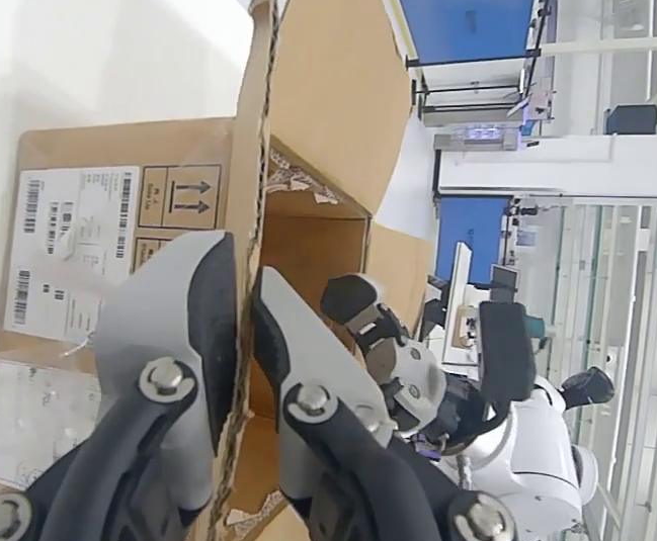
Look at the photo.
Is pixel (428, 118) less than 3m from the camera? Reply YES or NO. NO
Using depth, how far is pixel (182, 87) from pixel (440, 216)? 6.40m
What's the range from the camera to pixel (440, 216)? 6.63m
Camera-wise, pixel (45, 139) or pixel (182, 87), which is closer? Pixel (45, 139)
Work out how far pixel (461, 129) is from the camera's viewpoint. 5.86m
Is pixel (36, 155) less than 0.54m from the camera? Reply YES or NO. YES
